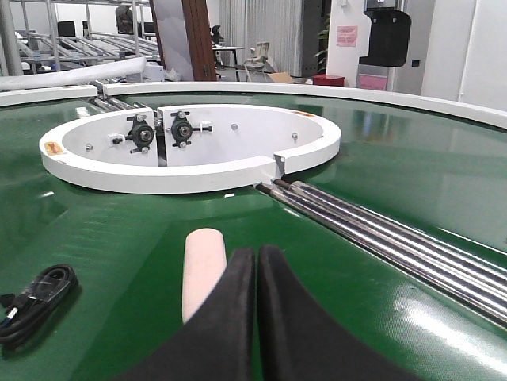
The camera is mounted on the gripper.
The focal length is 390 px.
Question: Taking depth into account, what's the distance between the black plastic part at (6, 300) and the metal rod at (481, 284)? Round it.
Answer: approx 19 inches

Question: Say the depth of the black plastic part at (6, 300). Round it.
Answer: 15 inches or so.

